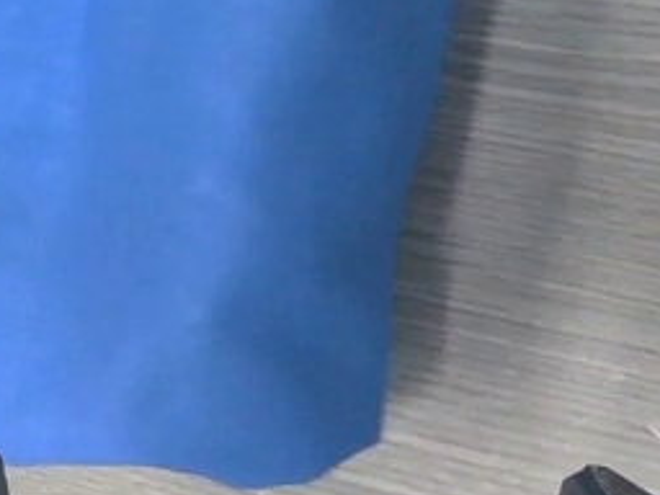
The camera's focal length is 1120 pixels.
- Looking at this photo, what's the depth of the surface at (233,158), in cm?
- Roughly 22.0 centimeters
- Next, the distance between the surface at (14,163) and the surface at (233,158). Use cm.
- Roughly 5.5 centimeters
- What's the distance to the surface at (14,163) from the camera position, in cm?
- Roughly 24.4 centimeters
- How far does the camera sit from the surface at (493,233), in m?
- Roughly 0.282 meters
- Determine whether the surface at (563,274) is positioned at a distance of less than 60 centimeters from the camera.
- Yes
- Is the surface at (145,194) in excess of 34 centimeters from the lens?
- No
